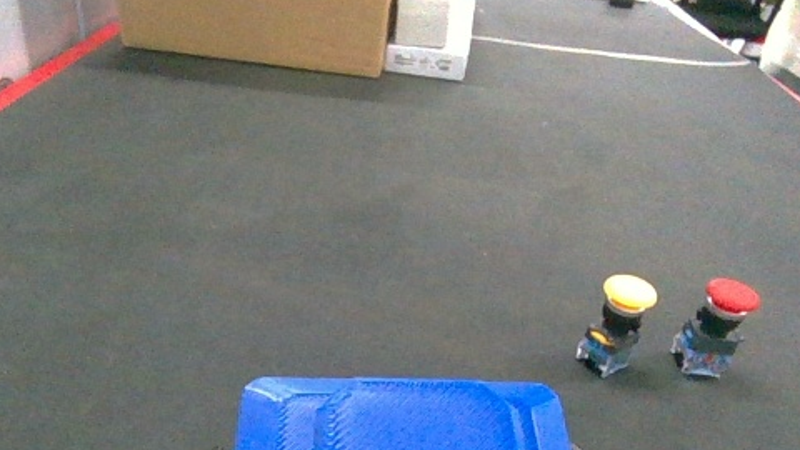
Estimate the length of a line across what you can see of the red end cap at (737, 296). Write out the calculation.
Actual size ≈ 4.0 cm
Edges: (709, 296), (759, 296)
Size in pixels = 759 - 709 = 50 px
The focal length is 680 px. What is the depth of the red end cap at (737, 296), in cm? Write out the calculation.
Distance = focal length · actual size / size in pixels = 680 · 4.0 / 50 = 54.4 cm
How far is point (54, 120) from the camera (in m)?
0.917
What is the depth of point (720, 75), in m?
1.333
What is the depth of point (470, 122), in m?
1.022
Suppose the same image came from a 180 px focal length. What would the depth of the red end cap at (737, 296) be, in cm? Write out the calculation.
Distance = focal length · actual size / size in pixels = 180 · 4.0 / 50 = 14.4 cm
